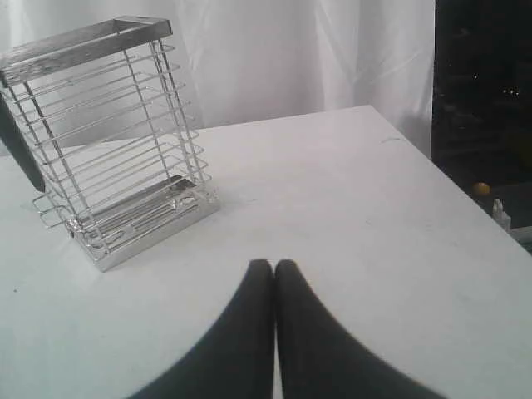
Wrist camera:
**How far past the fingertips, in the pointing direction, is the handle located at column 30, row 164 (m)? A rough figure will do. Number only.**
0.25

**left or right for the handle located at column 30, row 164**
left

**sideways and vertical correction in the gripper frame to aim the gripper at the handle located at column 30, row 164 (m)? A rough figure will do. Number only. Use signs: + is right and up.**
-0.21, -0.04

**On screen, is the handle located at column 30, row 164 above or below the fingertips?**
above

